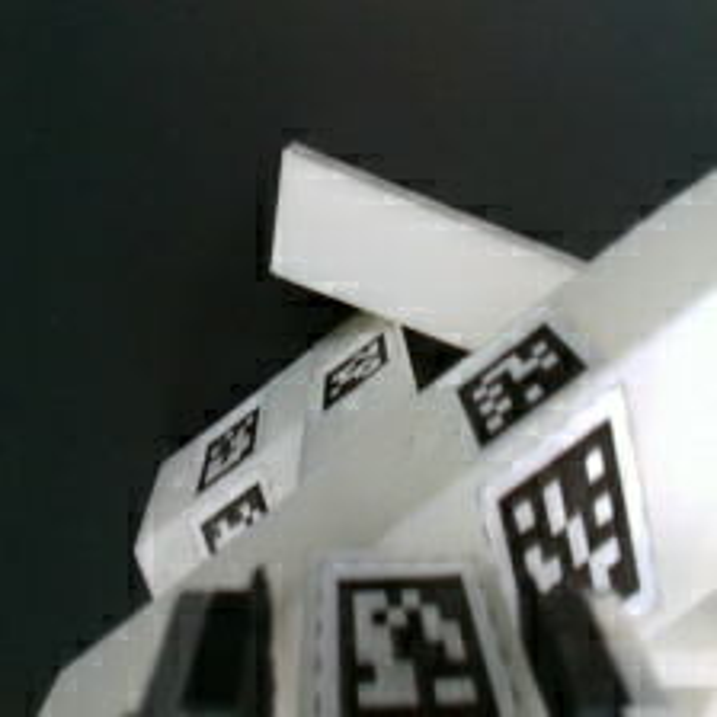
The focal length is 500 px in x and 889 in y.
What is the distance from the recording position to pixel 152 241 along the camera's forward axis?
17.4cm

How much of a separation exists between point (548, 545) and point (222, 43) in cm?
13.4

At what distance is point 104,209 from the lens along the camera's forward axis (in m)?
0.172

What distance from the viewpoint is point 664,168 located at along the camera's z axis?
6.92 inches

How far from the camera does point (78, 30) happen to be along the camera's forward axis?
0.163 m

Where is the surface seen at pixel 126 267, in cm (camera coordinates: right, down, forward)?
(-8.2, -1.7, 17.5)

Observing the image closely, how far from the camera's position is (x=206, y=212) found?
0.567ft

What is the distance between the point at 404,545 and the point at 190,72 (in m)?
0.124

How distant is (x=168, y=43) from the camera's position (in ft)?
0.540

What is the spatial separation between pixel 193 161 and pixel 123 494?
0.075m

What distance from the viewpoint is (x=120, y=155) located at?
0.169 m

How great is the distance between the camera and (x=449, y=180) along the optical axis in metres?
0.174

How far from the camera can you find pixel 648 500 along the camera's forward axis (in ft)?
0.273

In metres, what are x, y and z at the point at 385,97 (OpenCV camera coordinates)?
(0.007, -0.048, 0.169)

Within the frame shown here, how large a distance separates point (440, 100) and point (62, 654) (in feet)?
0.607

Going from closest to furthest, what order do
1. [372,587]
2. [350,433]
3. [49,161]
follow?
[372,587] < [350,433] < [49,161]

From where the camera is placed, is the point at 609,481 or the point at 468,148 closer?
the point at 609,481

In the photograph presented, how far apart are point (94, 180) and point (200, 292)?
0.040 metres

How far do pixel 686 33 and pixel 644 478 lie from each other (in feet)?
0.421

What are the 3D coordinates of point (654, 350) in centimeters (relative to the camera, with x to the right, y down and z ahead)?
(4.6, 0.0, 8.0)

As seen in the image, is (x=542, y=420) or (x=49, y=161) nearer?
(x=542, y=420)

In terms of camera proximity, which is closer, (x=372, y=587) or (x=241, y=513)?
(x=372, y=587)

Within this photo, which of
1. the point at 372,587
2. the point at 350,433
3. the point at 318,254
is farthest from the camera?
the point at 318,254
